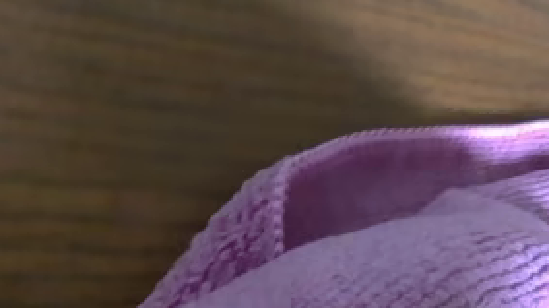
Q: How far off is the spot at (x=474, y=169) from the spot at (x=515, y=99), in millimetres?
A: It comes to 35 mm.
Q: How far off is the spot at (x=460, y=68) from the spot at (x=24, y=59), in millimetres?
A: It comes to 112 mm.
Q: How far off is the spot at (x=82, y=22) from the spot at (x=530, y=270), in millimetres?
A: It comes to 104 mm.
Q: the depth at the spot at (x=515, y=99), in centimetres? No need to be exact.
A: Depth: 19 cm.
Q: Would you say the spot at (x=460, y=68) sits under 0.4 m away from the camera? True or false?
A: True.
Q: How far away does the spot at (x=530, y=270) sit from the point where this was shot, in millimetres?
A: Somewhere near 116 mm.
